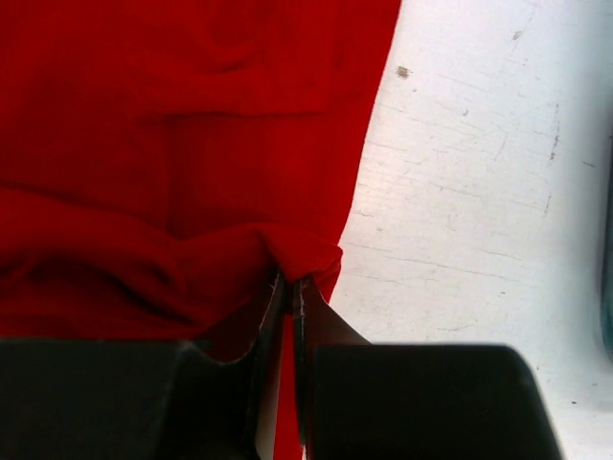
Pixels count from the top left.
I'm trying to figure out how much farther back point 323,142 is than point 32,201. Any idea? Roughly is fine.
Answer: 34 mm
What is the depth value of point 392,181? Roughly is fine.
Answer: 201 mm
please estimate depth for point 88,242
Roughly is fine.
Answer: 145 mm
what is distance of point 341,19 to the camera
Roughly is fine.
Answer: 172 mm
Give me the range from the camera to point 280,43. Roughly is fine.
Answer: 164 mm
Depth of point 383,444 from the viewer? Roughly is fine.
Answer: 29 mm
